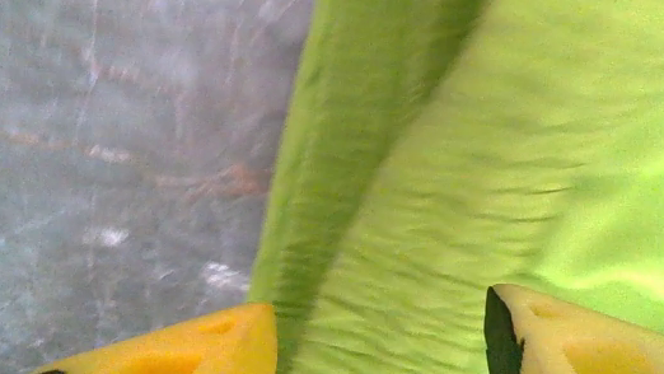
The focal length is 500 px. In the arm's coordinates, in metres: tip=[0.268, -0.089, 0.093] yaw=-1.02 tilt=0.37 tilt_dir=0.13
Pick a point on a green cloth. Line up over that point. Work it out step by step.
Green cloth: at (538, 102)
Spot straight below the gripper: (346, 206)
Offset right in the picture: about 0.063 m
Offset up in the picture: about 0.033 m
Picture right, in the arm's axes = (cos(yaw), sin(yaw)) = (cos(-1.02), sin(-1.02)) = (0.523, -0.852)
Picture up, in the arm's axes = (-sin(yaw), cos(yaw)) = (0.852, 0.523)
Move = offset right * picture right + offset up * picture up = 0.063 * (0.523, -0.852) + 0.033 * (0.852, 0.523) = (0.061, -0.036) m
Target = tip + move = (0.268, -0.089) + (0.061, -0.036) = (0.329, -0.125) m
Distance to move = sqrt(0.061^2 + (-0.036)^2) = 0.071 m
Lined up already (within 0.02 m)? 0.071 >= 0.02, so no
